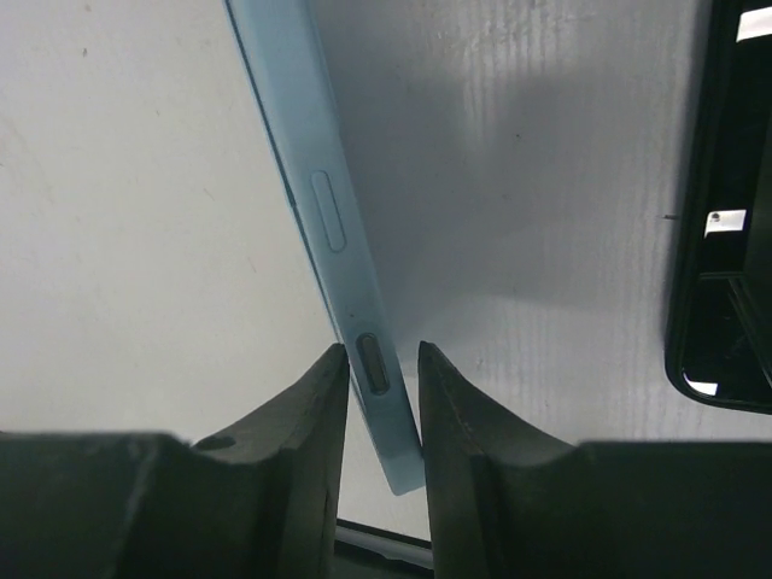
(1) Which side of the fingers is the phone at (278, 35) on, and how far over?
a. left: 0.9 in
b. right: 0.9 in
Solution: a
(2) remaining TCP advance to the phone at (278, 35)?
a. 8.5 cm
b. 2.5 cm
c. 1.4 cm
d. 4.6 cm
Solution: b
